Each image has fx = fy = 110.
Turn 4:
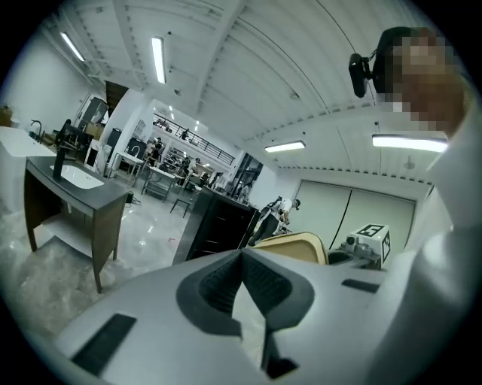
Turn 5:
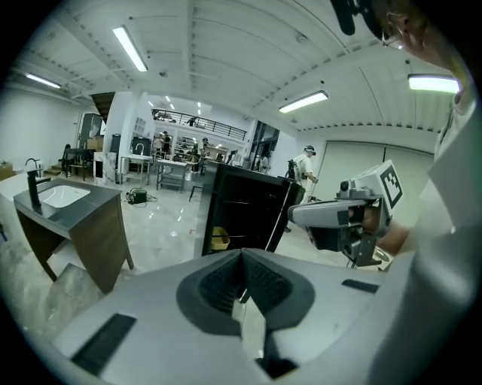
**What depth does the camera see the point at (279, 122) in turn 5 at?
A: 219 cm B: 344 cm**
B: 344 cm

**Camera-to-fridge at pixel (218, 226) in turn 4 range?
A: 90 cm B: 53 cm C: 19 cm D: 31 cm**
A: 90 cm

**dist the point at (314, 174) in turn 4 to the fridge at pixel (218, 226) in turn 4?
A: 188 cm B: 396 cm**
B: 396 cm

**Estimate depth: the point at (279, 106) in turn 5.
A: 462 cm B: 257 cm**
B: 257 cm

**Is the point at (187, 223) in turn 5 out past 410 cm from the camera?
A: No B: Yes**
A: No

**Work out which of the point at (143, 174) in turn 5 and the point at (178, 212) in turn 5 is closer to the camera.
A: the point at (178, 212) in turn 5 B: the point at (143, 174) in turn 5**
A: the point at (178, 212) in turn 5

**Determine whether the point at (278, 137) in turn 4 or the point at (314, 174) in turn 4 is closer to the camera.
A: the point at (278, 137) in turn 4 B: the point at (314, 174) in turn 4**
A: the point at (278, 137) in turn 4

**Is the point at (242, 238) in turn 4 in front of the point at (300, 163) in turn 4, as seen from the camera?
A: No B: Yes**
B: Yes

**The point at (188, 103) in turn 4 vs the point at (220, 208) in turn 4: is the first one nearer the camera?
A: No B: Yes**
A: No

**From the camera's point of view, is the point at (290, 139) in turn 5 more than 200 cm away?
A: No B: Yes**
B: Yes

